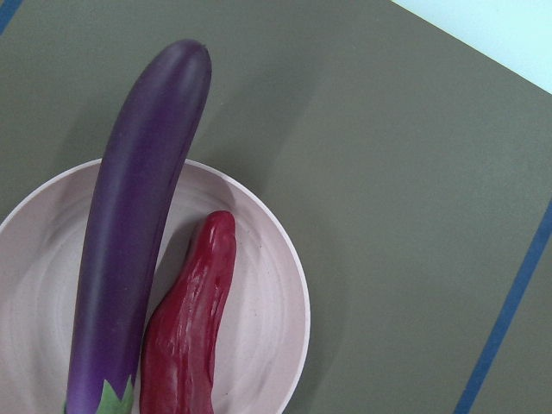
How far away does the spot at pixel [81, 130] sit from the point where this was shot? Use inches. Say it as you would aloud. eleven inches
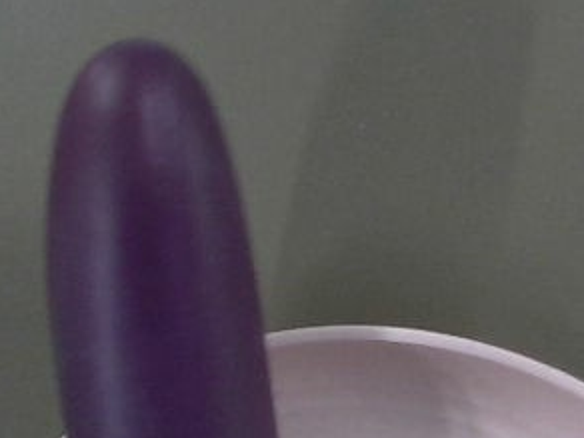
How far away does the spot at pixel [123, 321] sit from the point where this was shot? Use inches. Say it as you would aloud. six inches
